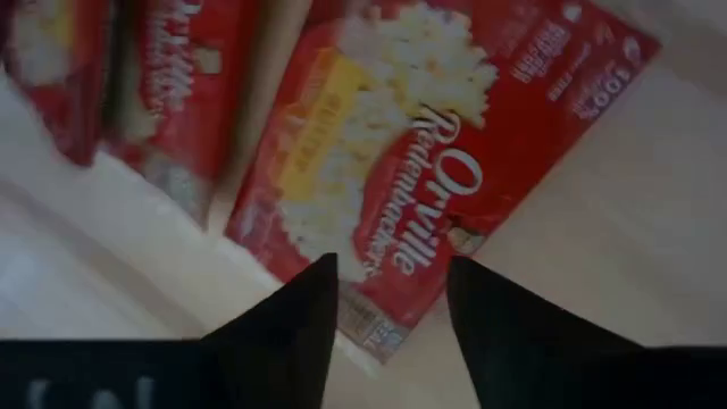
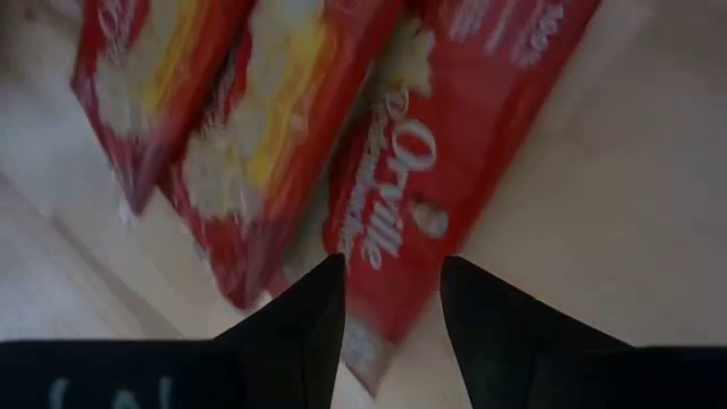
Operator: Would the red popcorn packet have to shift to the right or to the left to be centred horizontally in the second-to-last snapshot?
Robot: right
